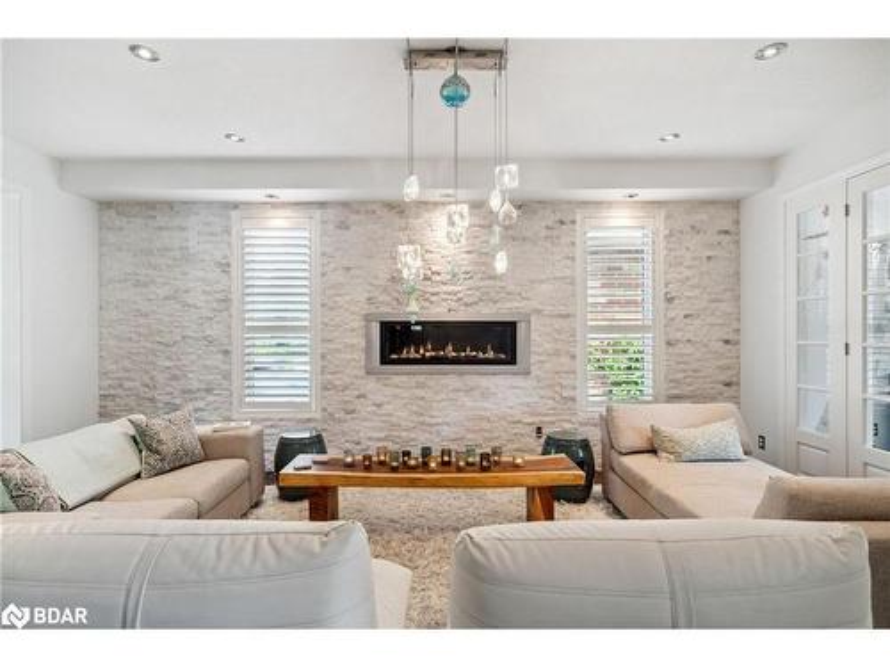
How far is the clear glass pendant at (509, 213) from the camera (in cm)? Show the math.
Opposite edges: (508, 200), (508, 226)
Physical size ≈ 14.0 cm
Size in the image = 226 − 200 = 26 px
Focal length ≈ 520 px
Depth = focal length × physical size / size in the image = 520 × 14.0 / 26 = 280.0 cm
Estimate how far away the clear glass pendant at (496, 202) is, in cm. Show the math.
Opposite edges: (495, 187), (495, 213)
Physical size ≈ 13.5 cm
Size in the image = 213 − 187 = 26 px
Depth = focal length × physical size / size in the image = 520 × 13.5 / 26 = 270.0 cm
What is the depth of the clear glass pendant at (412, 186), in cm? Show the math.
Opposite edges: (411, 175), (411, 201)
Physical size ≈ 14.1 cm
Size in the image = 201 − 175 = 26 px
Depth = focal length × physical size / size in the image = 520 × 14.1 / 26 = 282.0 cm
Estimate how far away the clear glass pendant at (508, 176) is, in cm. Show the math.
Opposite edges: (506, 163), (506, 190)
Physical size ≈ 13.8 cm
Size in the image = 190 − 163 = 27 px
Depth = focal length × physical size / size in the image = 520 × 13.8 / 27 = 265.8 cm
